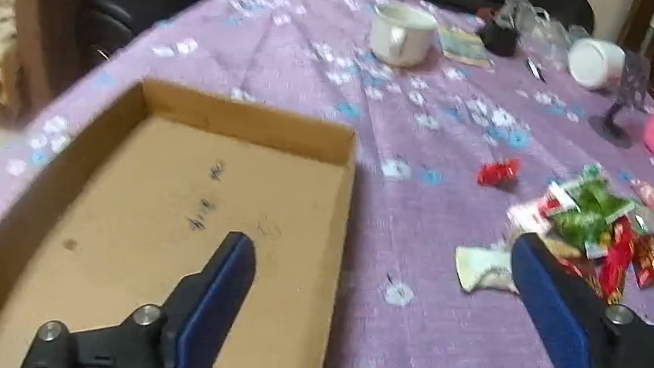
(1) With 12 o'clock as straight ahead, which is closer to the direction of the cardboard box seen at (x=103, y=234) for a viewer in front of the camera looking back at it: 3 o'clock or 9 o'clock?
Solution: 3 o'clock
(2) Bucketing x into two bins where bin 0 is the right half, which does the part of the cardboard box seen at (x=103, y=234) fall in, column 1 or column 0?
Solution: column 1
